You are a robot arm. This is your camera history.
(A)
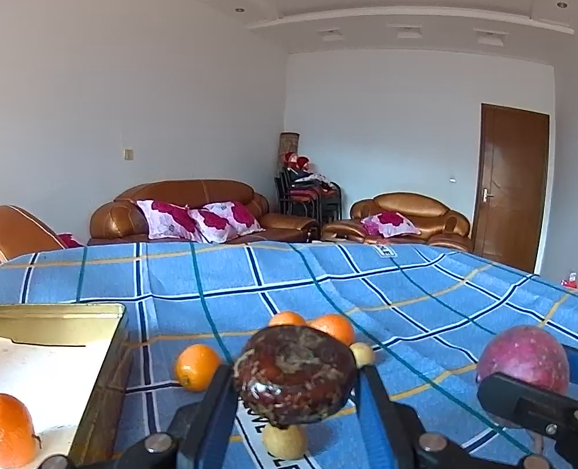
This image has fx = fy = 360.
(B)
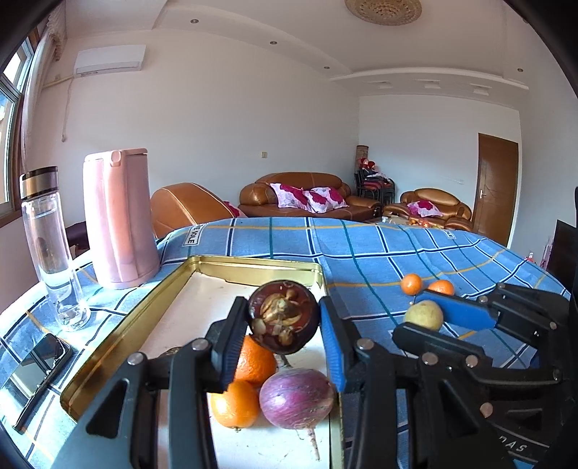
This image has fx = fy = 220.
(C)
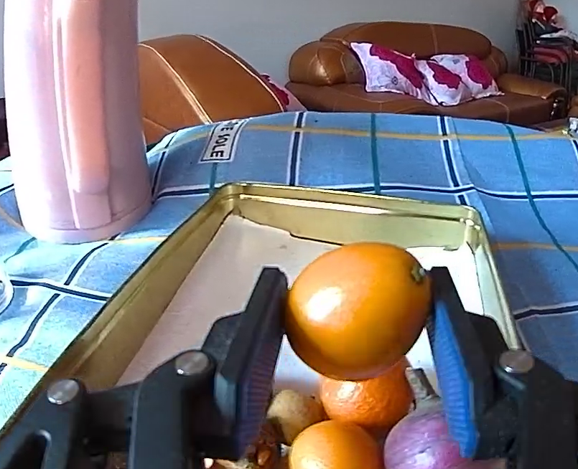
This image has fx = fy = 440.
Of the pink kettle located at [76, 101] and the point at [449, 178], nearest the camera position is the pink kettle located at [76, 101].
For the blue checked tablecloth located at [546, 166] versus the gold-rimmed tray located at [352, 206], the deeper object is the blue checked tablecloth.
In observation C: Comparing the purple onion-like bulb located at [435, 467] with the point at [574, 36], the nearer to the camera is the purple onion-like bulb located at [435, 467].
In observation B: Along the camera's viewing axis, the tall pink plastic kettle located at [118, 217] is 0.7 feet out.
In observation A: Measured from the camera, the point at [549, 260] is 11.4 feet away.
